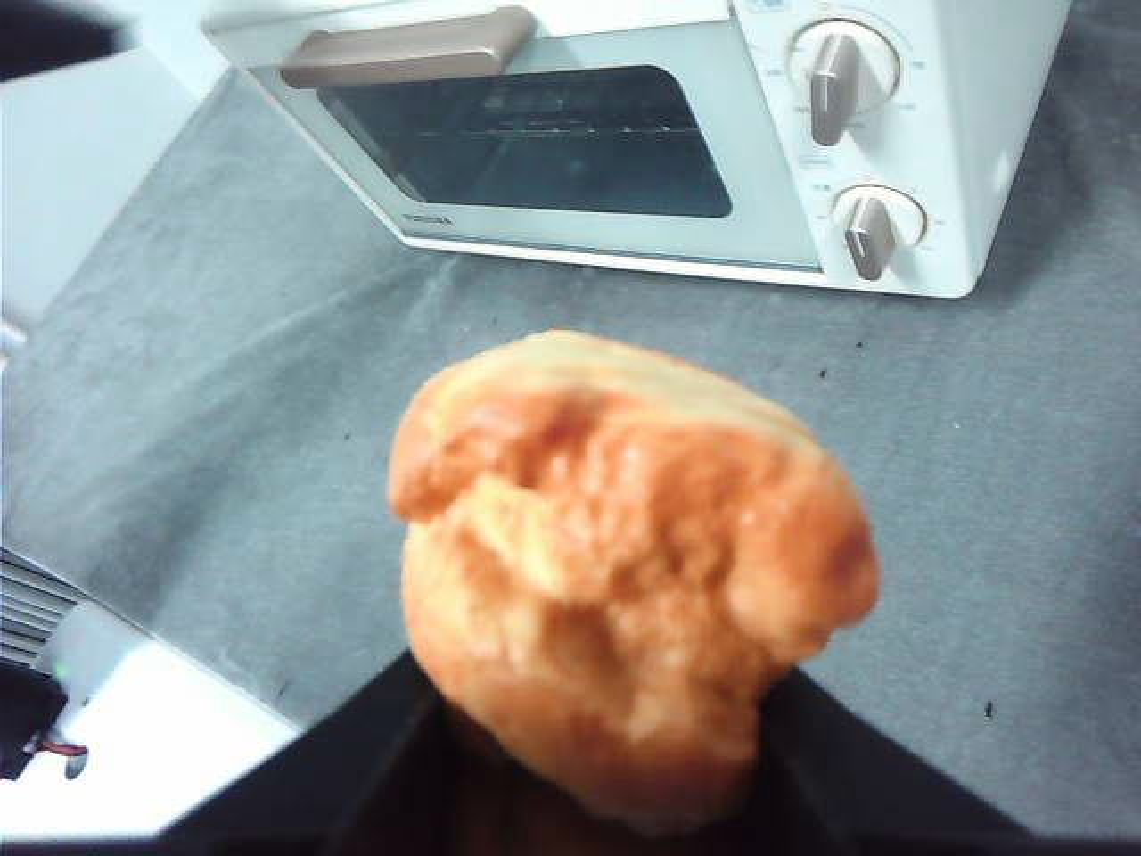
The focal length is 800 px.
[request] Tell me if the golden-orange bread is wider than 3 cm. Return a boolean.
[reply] true
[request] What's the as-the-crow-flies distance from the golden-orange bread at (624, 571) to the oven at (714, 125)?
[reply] 28.2 cm
